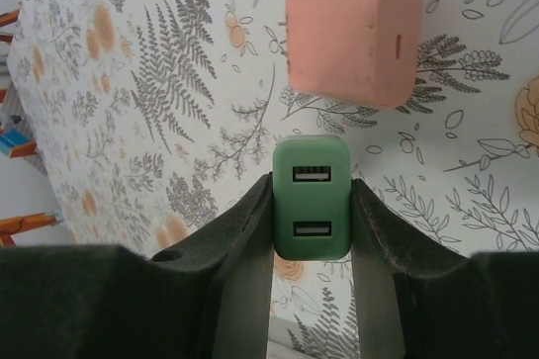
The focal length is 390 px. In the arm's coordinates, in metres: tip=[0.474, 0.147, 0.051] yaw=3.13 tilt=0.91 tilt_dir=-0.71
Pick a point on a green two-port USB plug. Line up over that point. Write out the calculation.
Green two-port USB plug: at (311, 199)
Where the gripper would land: (368, 161)
Offset right in the image ≈ 0.013 m (measured in the arm's xy plane; from this camera angle, the point appears left of the landing spot)
Offset up in the image ≈ 0.004 m
Image right, in the arm's axes = (cos(yaw), sin(yaw)) = (cos(3.13), sin(3.13)) = (-1.000, 0.012)
Image up, in the arm's axes = (-sin(yaw), cos(yaw)) = (-0.012, -1.000)
Move = offset right · image right + offset up · image up = 0.013 · (-1.000, 0.012) + 0.004 · (-0.012, -1.000) = (-0.013, -0.004) m
Target = tip + move = (0.474, 0.147) + (-0.013, -0.004) = (0.461, 0.143) m
Distance to move = √((-0.013)² + (-0.004)²) = 0.014 m
Lined up to begin with (within 0.02 m)? 0.014 < 0.02, so yes
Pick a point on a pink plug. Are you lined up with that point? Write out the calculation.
Pink plug: at (353, 43)
Where the gripper would land: (368, 161)
Offset right in the image ≈ 0.013 m (measured in the arm's xy plane; from this camera angle, the point appears left of the landing spot)
Offset up in the image ≈ 0.054 m
Image right, in the arm's axes = (cos(yaw), sin(yaw)) = (cos(3.13), sin(3.13)) = (-1.000, 0.012)
Image up, in the arm's axes = (-sin(yaw), cos(yaw)) = (-0.012, -1.000)
Move = offset right · image right + offset up · image up = 0.013 · (-1.000, 0.012) + 0.054 · (-0.012, -1.000) = (-0.014, -0.054) m
Target = tip + move = (0.474, 0.147) + (-0.014, -0.054) = (0.460, 0.093) m
Distance to move = √((-0.014)² + (-0.054)²) = 0.056 m
Lined up (within 0.02 m)? 0.056 ≥ 0.02, so no
